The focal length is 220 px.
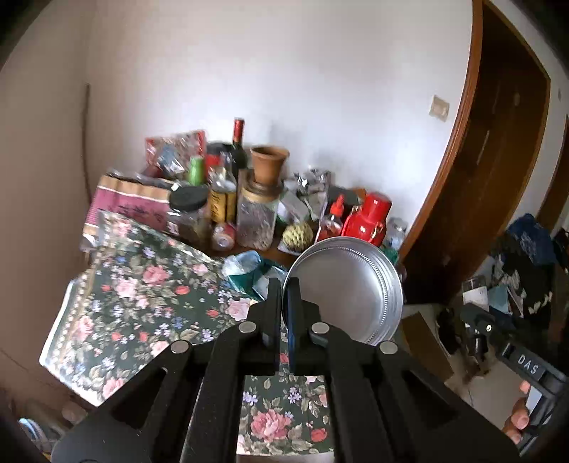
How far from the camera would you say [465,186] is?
119.1 centimetres

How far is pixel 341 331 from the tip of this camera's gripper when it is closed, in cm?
5.7

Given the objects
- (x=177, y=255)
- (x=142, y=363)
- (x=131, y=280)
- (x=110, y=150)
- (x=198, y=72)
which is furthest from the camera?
(x=110, y=150)

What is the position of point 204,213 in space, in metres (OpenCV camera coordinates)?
(-0.181, -0.036, 0.466)

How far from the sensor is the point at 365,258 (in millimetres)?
147

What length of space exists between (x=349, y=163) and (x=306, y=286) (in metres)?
0.68

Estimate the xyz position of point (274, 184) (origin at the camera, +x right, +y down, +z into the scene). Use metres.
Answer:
(-0.024, -0.101, 0.479)

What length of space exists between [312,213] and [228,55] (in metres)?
0.57

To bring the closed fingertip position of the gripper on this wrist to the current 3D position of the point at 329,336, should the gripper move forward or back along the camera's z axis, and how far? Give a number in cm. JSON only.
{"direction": "back", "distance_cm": 5.4}

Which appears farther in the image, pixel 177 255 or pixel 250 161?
pixel 250 161

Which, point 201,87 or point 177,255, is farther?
point 201,87

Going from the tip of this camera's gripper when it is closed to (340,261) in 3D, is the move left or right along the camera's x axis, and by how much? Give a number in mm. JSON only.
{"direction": "right", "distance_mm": 39}

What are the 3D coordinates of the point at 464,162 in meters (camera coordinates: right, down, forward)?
(1.349, -0.508, 1.167)

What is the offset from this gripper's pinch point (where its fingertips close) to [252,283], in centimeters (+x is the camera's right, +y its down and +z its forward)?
(-6.1, 6.6, 26.9)

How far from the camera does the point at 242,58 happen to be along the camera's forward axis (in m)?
0.50

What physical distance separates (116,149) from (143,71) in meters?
0.33

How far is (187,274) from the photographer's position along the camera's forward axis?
44.8 cm

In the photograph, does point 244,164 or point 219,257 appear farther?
point 244,164

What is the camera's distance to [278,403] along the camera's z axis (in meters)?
0.26

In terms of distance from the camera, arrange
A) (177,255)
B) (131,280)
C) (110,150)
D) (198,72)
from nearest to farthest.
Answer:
(131,280) → (177,255) → (198,72) → (110,150)

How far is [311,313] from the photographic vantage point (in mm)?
97

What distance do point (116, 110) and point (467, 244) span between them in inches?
84.79

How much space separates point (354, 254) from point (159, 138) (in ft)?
2.53

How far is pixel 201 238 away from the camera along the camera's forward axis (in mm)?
487

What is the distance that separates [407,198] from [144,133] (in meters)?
1.07

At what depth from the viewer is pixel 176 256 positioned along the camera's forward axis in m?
0.46

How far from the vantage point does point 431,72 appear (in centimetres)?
49.1
